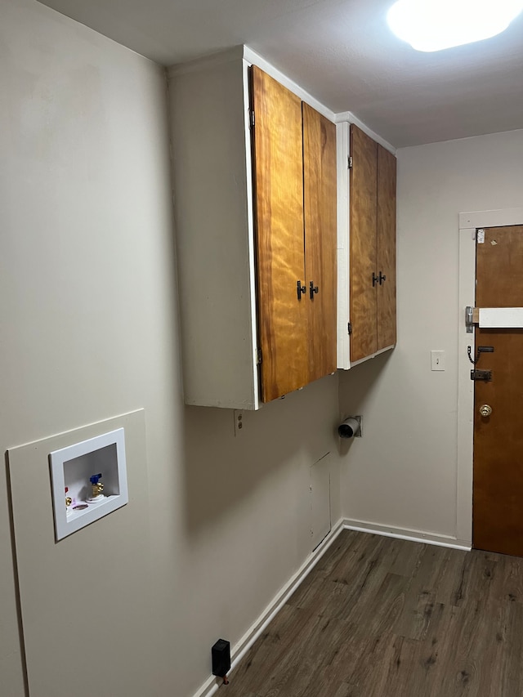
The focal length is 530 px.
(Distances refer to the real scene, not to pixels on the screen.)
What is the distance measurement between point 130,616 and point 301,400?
151cm

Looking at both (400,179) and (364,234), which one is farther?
(400,179)

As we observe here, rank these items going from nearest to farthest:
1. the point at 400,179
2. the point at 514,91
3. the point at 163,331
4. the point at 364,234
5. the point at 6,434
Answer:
1. the point at 6,434
2. the point at 163,331
3. the point at 514,91
4. the point at 364,234
5. the point at 400,179

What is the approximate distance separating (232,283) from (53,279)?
597mm

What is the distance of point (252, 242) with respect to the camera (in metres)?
1.76

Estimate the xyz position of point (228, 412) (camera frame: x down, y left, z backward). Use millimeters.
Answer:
(264, 137, -2193)

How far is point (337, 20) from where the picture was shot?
60.0 inches

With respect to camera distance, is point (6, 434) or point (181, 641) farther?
point (181, 641)

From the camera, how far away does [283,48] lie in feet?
5.62

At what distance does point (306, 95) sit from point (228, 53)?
519 mm

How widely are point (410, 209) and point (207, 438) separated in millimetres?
1906

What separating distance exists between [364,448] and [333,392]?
0.42m

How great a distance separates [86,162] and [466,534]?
9.50 feet

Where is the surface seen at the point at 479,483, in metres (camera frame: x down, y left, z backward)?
(0.79, -1.27, -3.10)

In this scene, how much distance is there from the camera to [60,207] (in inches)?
56.2

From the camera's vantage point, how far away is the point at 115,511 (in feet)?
5.31

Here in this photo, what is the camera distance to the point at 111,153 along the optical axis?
1.59m

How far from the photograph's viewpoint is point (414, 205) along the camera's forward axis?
10.2 feet

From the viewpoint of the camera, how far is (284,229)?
1.92m

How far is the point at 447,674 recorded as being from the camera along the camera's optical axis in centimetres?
216

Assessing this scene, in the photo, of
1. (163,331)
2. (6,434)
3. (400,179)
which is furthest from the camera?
(400,179)

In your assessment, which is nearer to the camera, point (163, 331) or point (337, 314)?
point (163, 331)

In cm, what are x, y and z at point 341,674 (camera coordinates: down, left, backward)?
(135, -33, -219)
